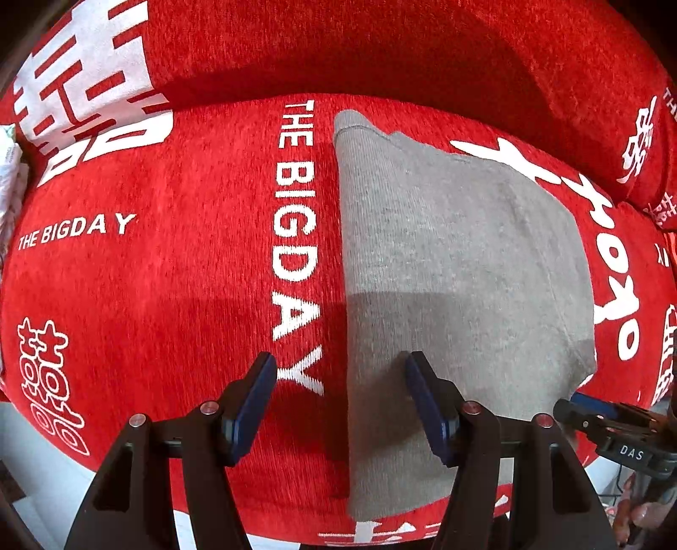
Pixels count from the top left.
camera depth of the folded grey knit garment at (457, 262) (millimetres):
144
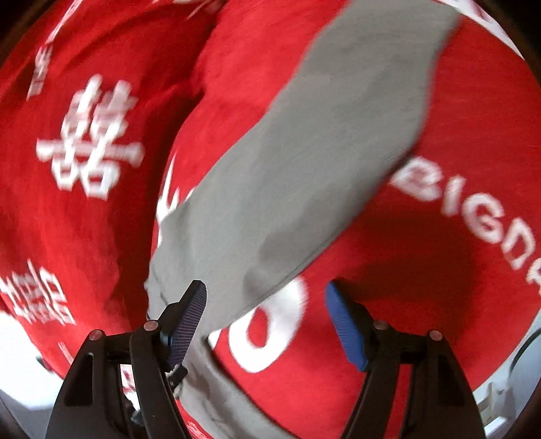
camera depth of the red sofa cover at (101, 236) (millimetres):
291
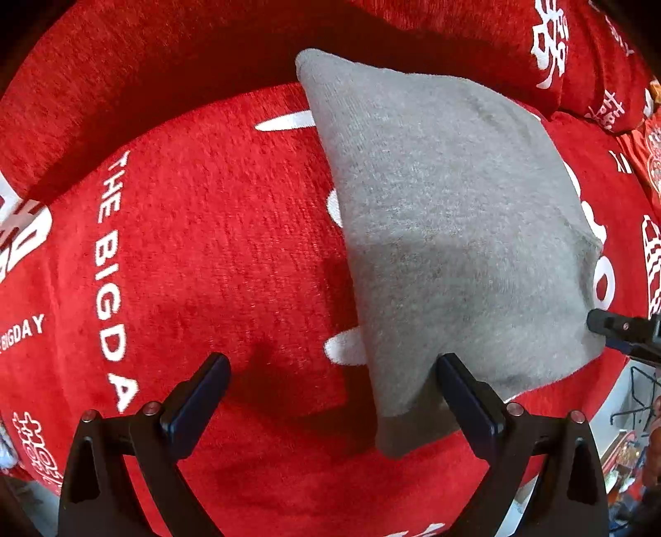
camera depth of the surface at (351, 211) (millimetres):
118
